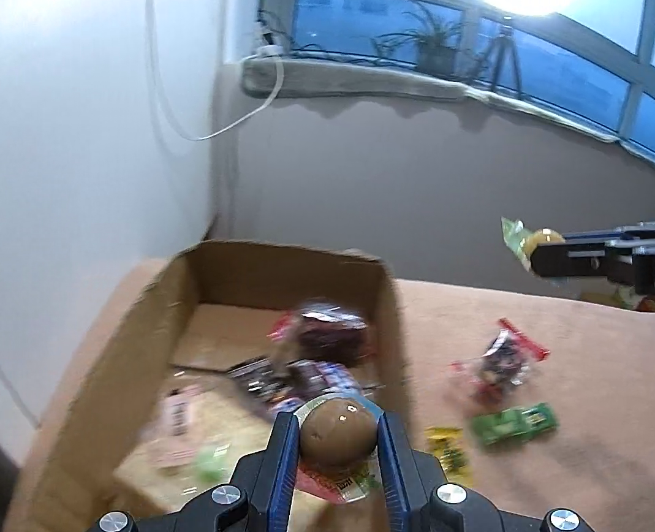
(1) How far does the point at (552, 291) lie from the point of view of this shot? Roughly is fine.
Solution: Roughly 907 mm.
(2) What's the camera's distance to the point at (339, 528)? Roughly is fine.
Solution: Its depth is about 168 mm.
(3) From this vantage point, how far off is the point at (568, 215)? Roughly is fine.
Solution: Close to 779 mm.
(4) does the point at (481, 474) sit closer to the lens than the point at (181, 515) does
Solution: No.
(5) how far away is the point at (483, 525) from the camera in this shot
Roughly is fine.
Solution: Depth: 58 mm.
(6) Checking: how far is the point at (350, 438) from my camera right now? Roughly is fine.
Solution: Roughly 110 mm from the viewpoint.
(7) Based on this photo, what's the distance between the point at (181, 515) and the point at (339, 528)? Roughly is fine.
Solution: Roughly 143 mm.
